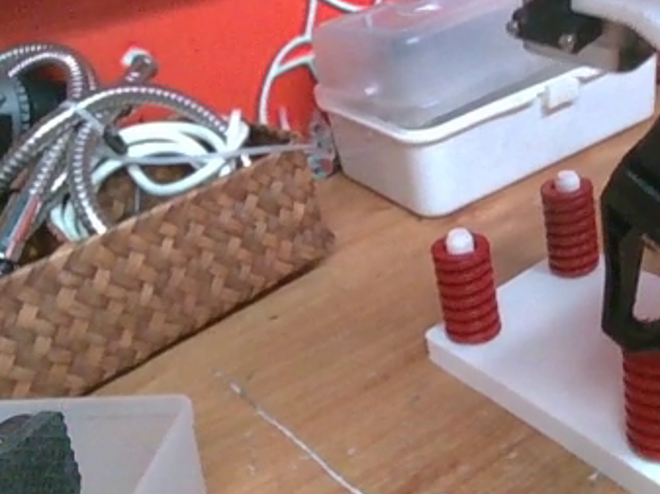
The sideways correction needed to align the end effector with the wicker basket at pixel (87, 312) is 18.9 cm to the left.
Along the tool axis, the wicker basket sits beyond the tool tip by 26.4 cm.
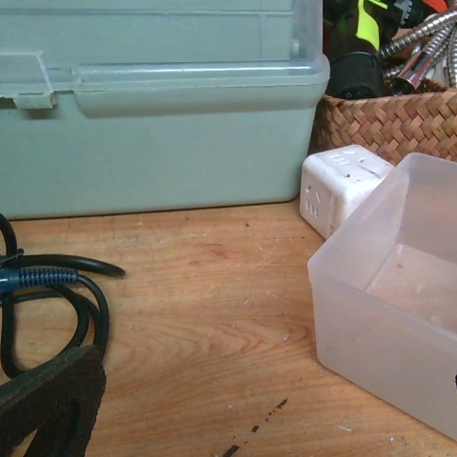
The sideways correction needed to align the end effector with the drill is 7.4 cm to the right.
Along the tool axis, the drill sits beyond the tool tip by 30.6 cm.
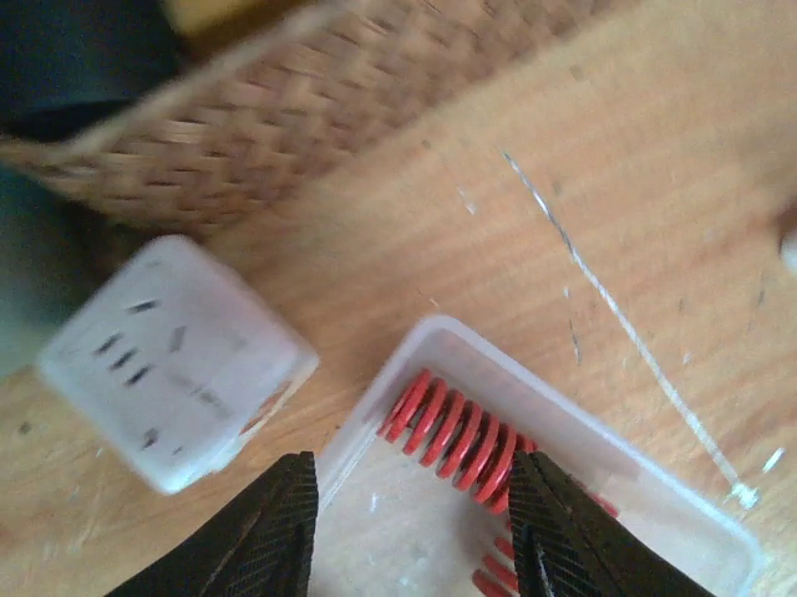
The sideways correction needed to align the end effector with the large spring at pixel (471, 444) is 2.0 cm to the right.
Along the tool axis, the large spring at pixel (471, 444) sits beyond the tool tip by 5.5 cm.
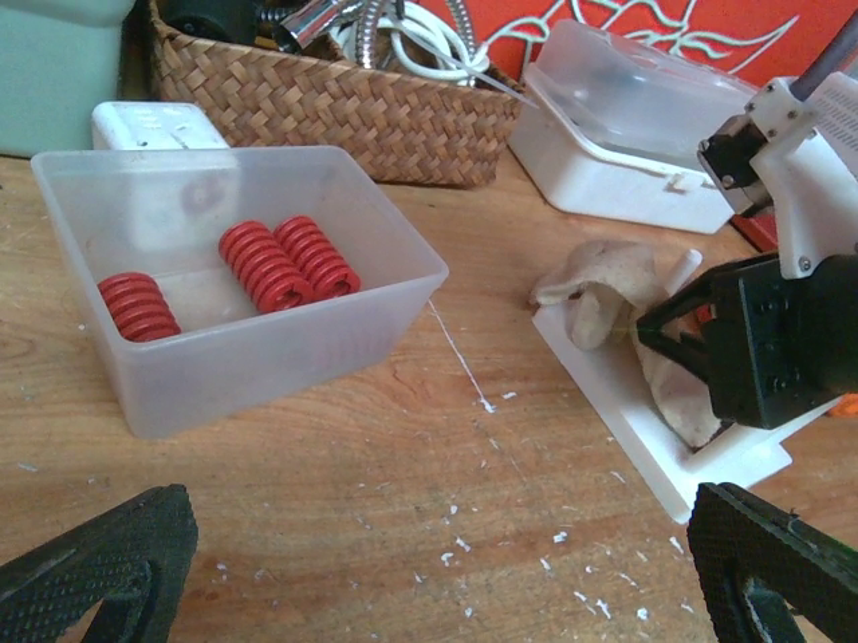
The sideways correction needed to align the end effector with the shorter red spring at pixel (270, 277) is 8.6 cm to the left.
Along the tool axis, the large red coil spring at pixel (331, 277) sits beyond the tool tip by 18.9 cm.
